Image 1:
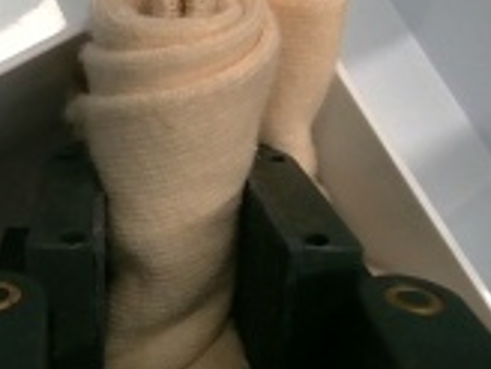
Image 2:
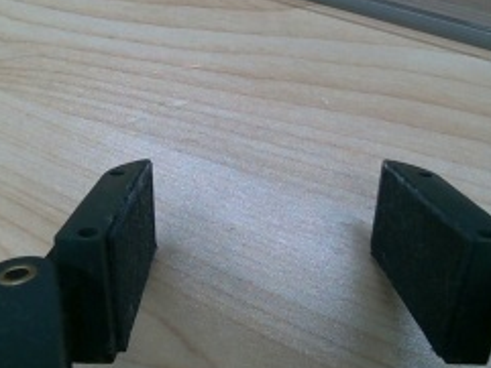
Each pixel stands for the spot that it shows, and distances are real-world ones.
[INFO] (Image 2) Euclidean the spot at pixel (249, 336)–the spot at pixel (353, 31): 4.0 inches
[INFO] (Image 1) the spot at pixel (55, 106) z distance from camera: 4.4 inches
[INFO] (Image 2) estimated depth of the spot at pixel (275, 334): 3.9 inches
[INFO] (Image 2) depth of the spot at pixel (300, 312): 4.0 inches
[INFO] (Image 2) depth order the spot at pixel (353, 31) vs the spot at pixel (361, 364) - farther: the spot at pixel (353, 31)
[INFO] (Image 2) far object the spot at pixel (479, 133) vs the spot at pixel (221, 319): the spot at pixel (479, 133)
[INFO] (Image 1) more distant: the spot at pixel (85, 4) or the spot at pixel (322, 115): the spot at pixel (85, 4)
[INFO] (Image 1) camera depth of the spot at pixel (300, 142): 3.6 inches
